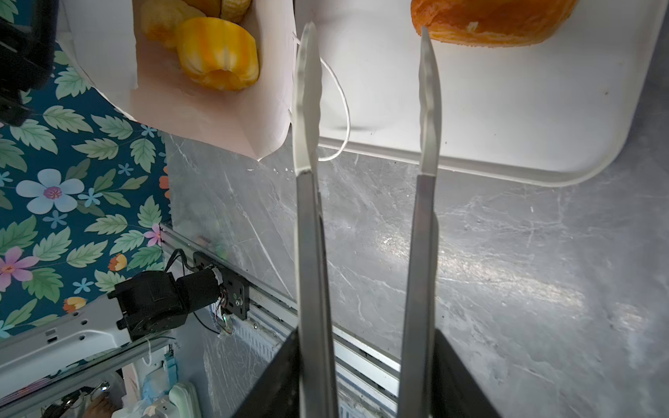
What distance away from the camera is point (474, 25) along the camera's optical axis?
167 millimetres

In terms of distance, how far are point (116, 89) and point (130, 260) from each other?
63.2 cm

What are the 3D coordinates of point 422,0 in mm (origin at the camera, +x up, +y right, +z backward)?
(148, 66, -183)

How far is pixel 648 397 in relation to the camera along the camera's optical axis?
157 mm

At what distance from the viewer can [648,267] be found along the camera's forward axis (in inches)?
5.76

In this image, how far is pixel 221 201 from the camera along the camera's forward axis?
1.695ft

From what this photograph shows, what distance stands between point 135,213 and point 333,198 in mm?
633

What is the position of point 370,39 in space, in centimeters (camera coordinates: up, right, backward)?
(15.8, 3.7, -24.8)

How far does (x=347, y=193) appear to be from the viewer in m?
0.306

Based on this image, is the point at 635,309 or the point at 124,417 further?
the point at 124,417

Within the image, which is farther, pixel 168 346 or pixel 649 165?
pixel 168 346

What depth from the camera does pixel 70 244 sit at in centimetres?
65.2

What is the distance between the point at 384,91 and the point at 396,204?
0.106m

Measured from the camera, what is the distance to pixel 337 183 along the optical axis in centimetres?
31.4

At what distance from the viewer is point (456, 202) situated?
222mm

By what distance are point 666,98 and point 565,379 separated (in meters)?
0.193

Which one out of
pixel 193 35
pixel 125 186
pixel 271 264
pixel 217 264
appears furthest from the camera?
pixel 125 186

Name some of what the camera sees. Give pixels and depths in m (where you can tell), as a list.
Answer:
- tray (520, 108): 0.176 m
- cord handle (344, 100)
- puff (499, 2): 0.152 m
